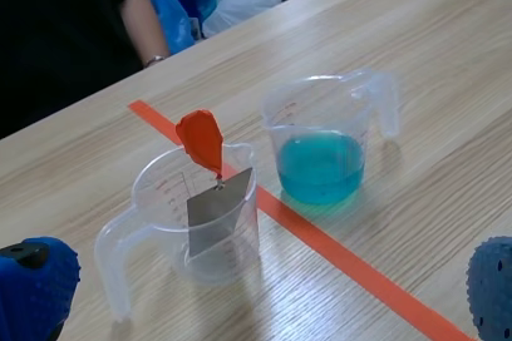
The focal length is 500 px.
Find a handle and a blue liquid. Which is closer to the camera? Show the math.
Handle: at (126, 231), depth ≈ 35.6 cm
Blue liquid: at (321, 166), depth ≈ 40.6 cm
Depths: 35.6 < 40.6
Closer: handle
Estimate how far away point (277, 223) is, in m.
0.443
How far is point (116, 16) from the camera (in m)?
0.825
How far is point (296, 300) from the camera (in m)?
0.385
